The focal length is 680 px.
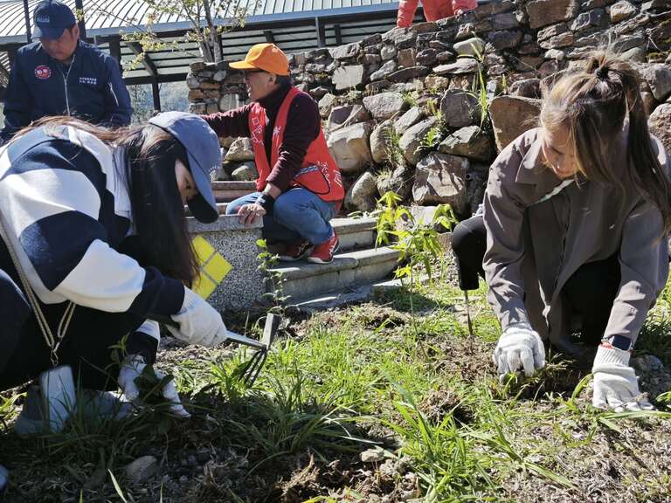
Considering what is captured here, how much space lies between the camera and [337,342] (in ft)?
8.07

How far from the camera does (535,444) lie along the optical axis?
1775 mm

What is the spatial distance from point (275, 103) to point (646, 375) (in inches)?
93.2

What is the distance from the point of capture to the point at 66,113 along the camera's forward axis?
12.7ft

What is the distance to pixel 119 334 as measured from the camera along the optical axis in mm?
1814

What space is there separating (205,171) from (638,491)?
4.45 ft

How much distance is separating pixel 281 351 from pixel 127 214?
29.5 inches

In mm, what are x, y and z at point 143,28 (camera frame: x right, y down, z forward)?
(-2840, -3307, 10038)

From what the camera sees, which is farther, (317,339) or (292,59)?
(292,59)

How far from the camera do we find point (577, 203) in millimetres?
2216

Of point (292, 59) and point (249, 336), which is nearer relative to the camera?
point (249, 336)

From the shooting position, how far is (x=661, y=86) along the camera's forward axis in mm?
3850

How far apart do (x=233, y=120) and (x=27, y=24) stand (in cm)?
481

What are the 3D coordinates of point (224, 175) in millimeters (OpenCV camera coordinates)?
(-1056, -722, 6468)

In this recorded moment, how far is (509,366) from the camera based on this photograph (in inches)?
79.8

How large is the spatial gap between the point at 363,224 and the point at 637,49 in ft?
6.63

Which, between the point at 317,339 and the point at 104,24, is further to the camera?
the point at 104,24

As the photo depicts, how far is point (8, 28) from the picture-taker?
11.9m

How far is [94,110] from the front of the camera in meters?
4.01

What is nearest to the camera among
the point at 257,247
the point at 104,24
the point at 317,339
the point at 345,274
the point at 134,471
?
the point at 134,471

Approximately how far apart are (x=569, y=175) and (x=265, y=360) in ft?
3.56

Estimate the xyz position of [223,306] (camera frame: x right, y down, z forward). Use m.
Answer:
(-0.51, 0.25, 3.11)

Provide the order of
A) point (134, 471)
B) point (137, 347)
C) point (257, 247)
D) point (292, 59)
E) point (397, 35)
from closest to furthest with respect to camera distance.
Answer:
point (134, 471), point (137, 347), point (257, 247), point (397, 35), point (292, 59)
